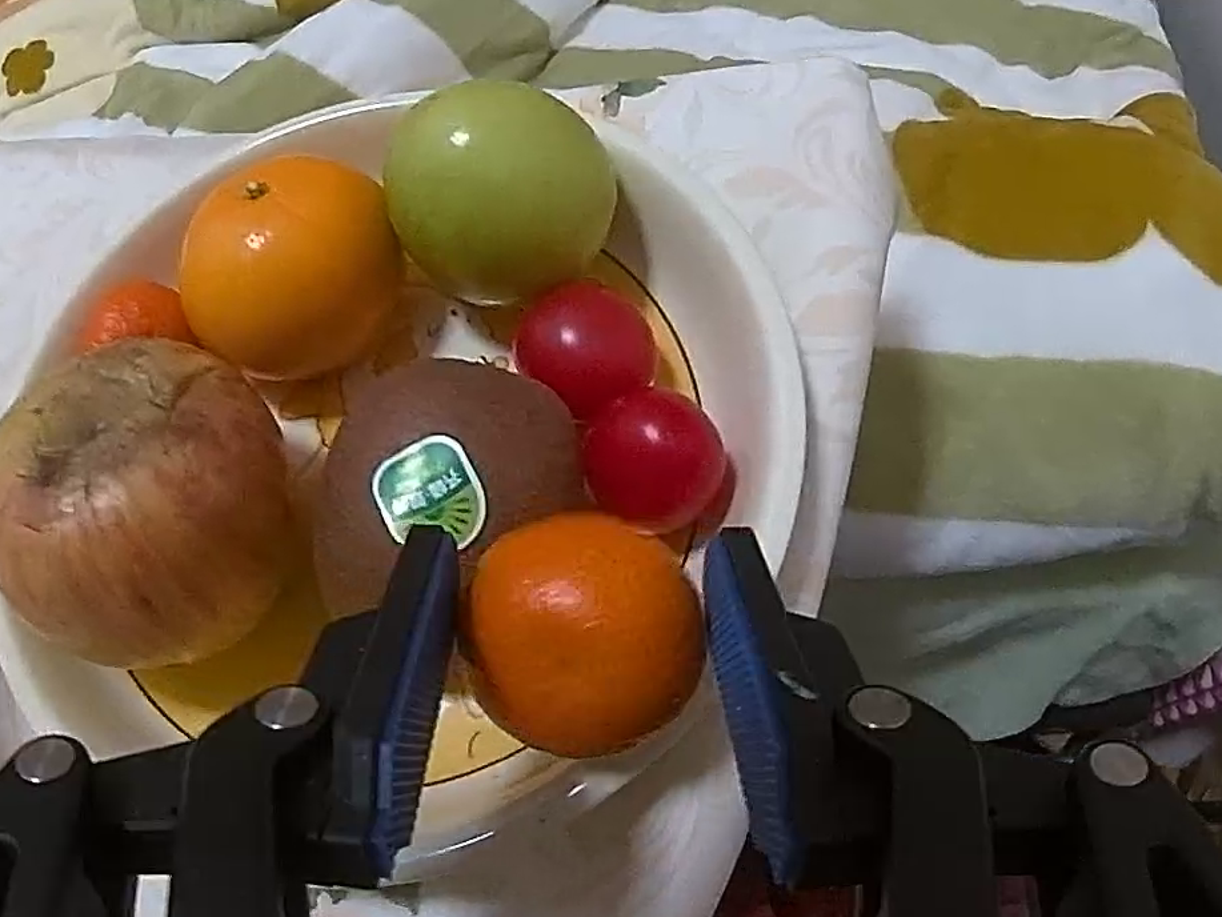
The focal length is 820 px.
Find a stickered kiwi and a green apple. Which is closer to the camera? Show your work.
Stickered kiwi: at (441, 452), depth ≈ 14.3 cm
Green apple: at (501, 192), depth ≈ 17.2 cm
Comparison: 14.3 < 17.2
Closer to the camera: stickered kiwi
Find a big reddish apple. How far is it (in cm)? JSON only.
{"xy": [131, 505], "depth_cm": 12.4}
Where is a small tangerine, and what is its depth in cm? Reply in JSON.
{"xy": [135, 315], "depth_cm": 18.6}
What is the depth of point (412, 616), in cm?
9.3
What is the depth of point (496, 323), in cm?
20.8
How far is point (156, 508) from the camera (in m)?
0.125
